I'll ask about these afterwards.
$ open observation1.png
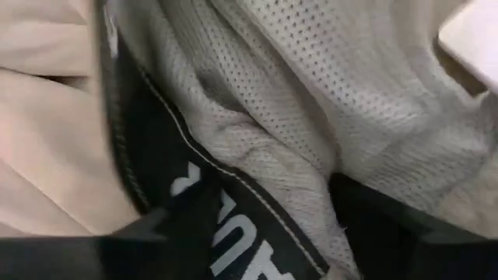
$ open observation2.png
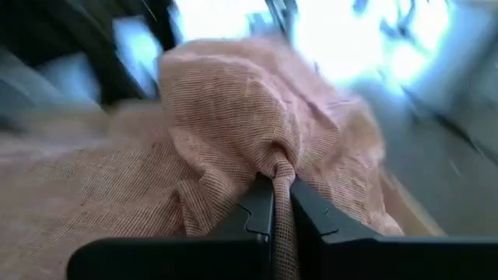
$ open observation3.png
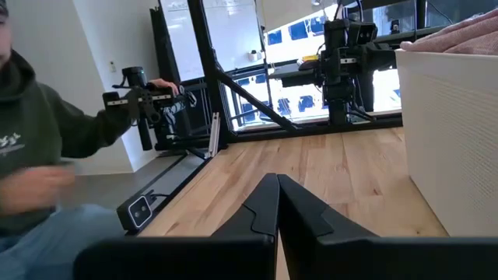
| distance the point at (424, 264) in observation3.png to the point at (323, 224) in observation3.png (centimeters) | 3 |
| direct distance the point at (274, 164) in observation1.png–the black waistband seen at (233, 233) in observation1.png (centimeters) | 3 |
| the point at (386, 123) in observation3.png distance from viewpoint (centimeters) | 70 |
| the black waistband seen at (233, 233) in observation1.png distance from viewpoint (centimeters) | 10 |
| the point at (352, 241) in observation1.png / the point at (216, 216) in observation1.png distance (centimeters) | 5 |
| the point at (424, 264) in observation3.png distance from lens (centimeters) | 4 |
